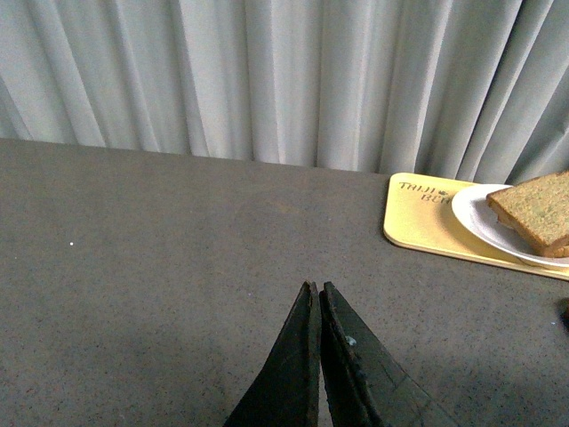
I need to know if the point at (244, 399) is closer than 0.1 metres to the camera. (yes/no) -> yes
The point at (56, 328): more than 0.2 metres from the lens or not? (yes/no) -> yes
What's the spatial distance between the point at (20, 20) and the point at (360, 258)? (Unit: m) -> 0.745 metres
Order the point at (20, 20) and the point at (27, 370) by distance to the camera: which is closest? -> the point at (27, 370)
